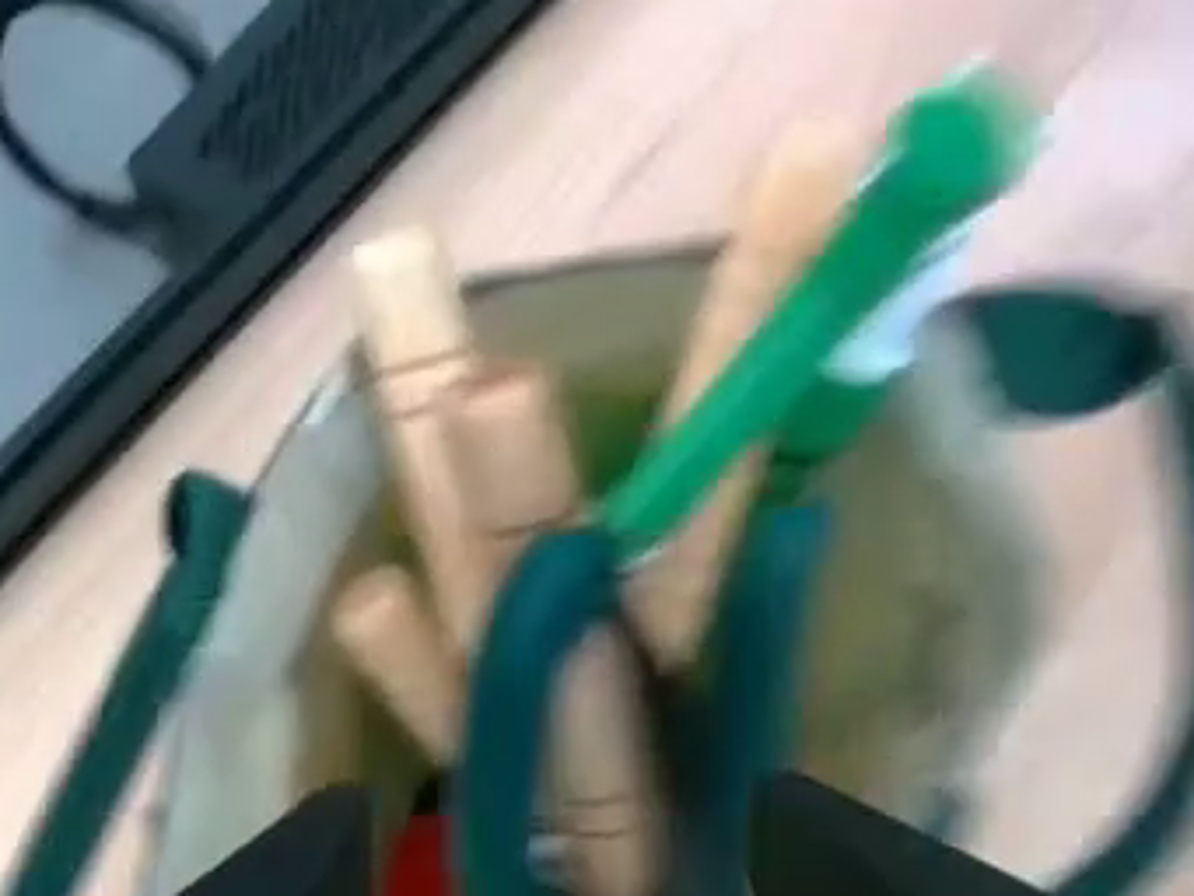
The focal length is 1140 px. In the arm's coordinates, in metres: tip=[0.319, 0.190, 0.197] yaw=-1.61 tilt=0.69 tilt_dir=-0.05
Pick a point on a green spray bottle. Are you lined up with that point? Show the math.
Green spray bottle: pixel (842, 274)
Spot straight below the gripper: (514, 885)
Offset right in the image ≈ 0.043 m
Offset up in the image ≈ 0.076 m
Image right, in the arm's axes = (cos(yaw), sin(yaw)) = (cos(-1.61), sin(-1.61)) = (-0.039, -0.999)
Image up, in the arm's axes = (-sin(yaw), cos(yaw)) = (0.999, -0.039)
Move = offset right × image right + offset up × image up = 0.043 × (-0.039, -0.999) + 0.076 × (0.999, -0.039) = (0.074, -0.046) m
Goal = tip + move = (0.319, 0.190) + (0.074, -0.046) = (0.393, 0.144) m
Length of the move = √(0.074² + (-0.046)²) = 0.087 m
Lined up (within 0.02 m)? 0.087 ≥ 0.02, so no
